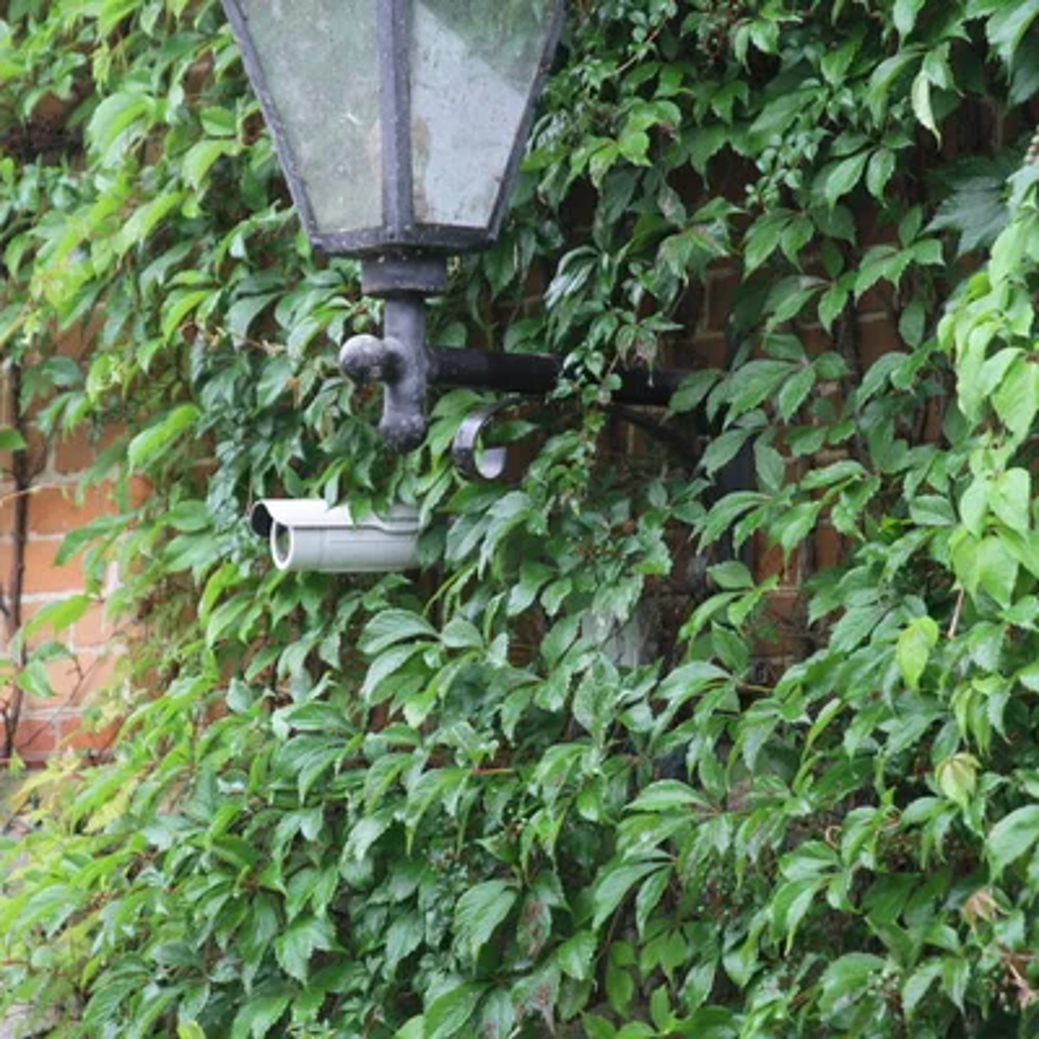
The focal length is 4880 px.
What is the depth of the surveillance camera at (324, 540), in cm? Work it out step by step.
Endpoints: (249, 523), (421, 533)
Physical size ≈ 22.8 cm
Size in the image = √((421 - 249)² + (533 - 523)²) = 172 px
Depth = focal length × physical size / size in the image = 4880 × 22.8 / 172 = 646.9 cm
